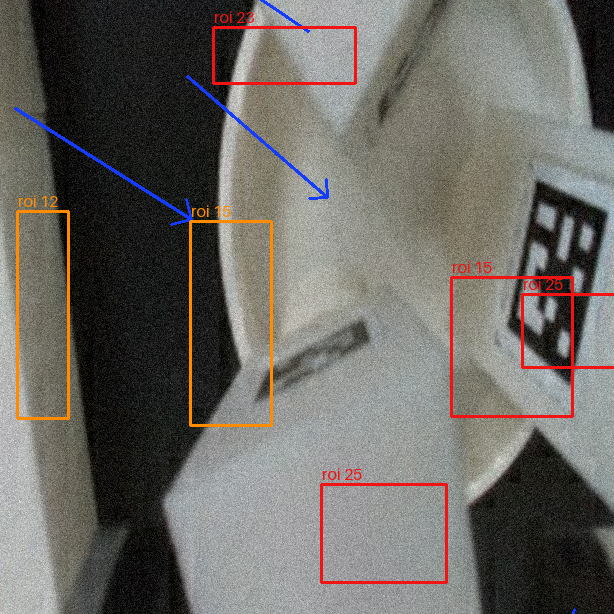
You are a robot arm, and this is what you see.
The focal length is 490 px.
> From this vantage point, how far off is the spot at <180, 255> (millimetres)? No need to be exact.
163 mm
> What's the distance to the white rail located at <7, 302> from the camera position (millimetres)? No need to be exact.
133 mm
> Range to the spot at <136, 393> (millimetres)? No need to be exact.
169 mm
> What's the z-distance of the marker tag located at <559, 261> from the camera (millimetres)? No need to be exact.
100 mm
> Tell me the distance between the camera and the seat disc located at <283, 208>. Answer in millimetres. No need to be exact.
153 mm
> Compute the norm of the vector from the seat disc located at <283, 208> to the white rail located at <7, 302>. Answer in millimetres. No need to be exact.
75 mm
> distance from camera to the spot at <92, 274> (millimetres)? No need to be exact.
163 mm
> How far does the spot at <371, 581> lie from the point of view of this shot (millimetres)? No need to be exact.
61 mm
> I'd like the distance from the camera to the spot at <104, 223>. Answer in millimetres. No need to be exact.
161 mm
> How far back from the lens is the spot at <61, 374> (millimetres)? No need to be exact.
154 mm
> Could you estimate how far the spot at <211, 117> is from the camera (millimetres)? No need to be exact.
157 mm
